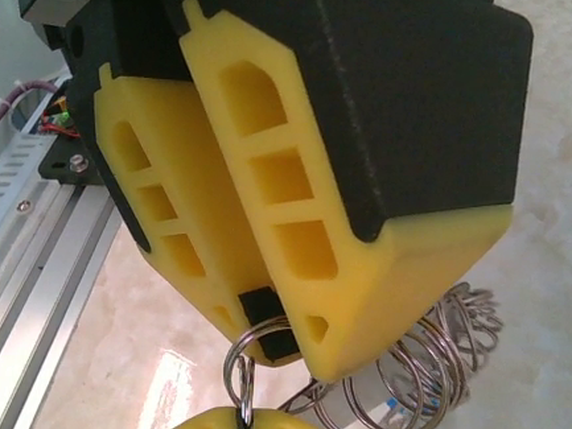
farther from viewpoint the spot at pixel 363,83 vs the spot at pixel 142,413 ... The spot at pixel 142,413.
closer to camera (the spot at pixel 359,149 vs the spot at pixel 37,333) ... The spot at pixel 359,149.
camera-to-spot at pixel 20,159 distance ... 39.9 centimetres.
viewer distance to the spot at pixel 472,66 ... 8.0 centimetres.
viewer distance to the spot at pixel 494,172 ... 8.3 centimetres.
